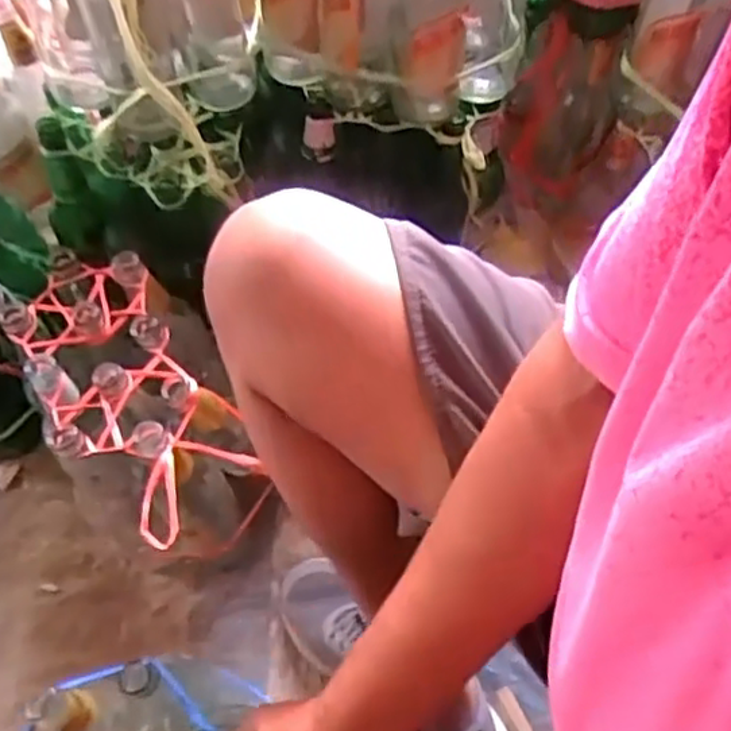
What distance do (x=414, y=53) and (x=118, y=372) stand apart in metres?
0.387

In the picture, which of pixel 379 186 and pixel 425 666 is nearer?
pixel 425 666

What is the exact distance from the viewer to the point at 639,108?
83.7 centimetres

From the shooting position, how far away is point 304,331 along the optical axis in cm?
49.1

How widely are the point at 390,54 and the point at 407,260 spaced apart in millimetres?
327

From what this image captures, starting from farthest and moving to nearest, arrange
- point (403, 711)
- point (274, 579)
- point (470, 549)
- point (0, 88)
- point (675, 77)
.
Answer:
point (0, 88)
point (274, 579)
point (675, 77)
point (403, 711)
point (470, 549)

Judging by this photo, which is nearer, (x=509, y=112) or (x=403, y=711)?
(x=403, y=711)

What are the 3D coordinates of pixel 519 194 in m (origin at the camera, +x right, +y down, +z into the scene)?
(0.204, -0.221, 1.093)

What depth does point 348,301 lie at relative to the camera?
0.480 m

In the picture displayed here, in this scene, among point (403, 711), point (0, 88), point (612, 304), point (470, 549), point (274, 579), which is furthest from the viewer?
point (0, 88)

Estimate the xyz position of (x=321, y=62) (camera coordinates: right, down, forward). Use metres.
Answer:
(-0.041, -0.288, 0.811)

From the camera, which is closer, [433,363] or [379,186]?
[433,363]

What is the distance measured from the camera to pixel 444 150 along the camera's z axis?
0.879 metres

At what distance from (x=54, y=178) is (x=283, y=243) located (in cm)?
48.1

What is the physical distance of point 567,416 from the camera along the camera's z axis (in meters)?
0.393

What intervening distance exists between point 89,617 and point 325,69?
0.608 m

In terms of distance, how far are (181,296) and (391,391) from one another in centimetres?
44.9

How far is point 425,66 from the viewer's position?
775 mm

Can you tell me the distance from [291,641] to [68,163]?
21.04 inches

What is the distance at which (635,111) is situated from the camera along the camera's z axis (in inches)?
32.97

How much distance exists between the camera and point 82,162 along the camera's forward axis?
847 mm

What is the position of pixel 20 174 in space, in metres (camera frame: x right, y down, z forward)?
(-0.422, -0.231, 1.032)

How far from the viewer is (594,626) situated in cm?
31.4
